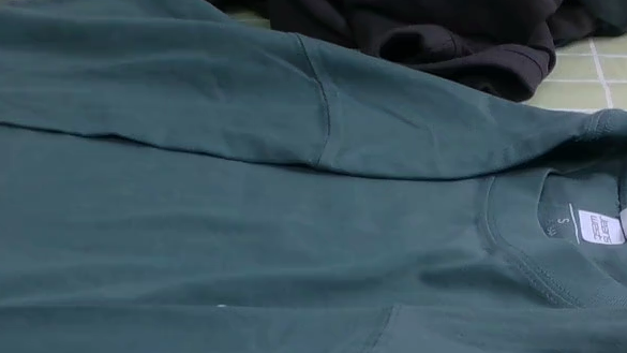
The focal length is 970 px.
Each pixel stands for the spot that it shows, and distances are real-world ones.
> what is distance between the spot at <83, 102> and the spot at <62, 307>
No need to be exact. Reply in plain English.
Roughly 7 inches in a straight line.
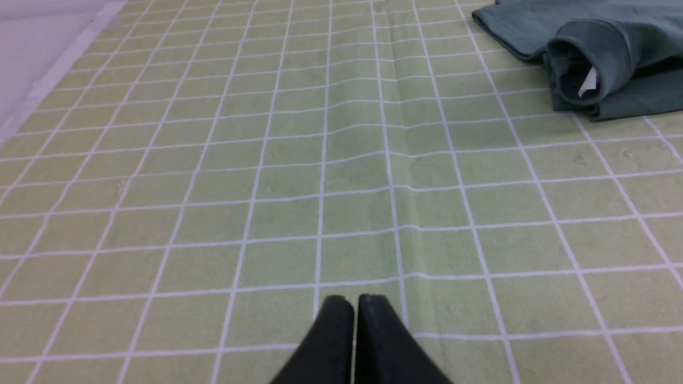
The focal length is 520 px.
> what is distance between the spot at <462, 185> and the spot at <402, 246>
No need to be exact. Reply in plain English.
Roughly 3 inches in a straight line.
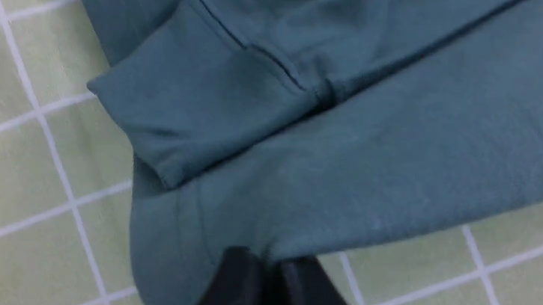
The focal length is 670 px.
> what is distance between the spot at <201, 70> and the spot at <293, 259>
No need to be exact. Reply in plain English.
Roughly 7 inches in a straight line.
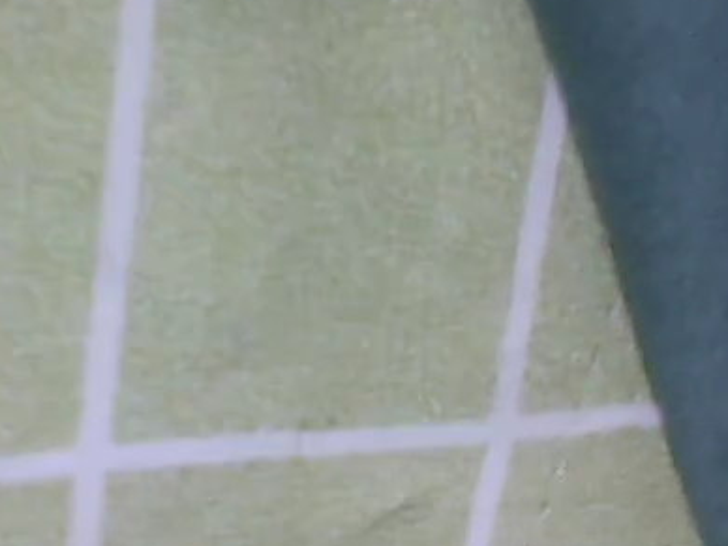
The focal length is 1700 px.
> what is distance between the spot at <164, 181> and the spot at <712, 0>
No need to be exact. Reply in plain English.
Roughly 2 inches in a straight line.
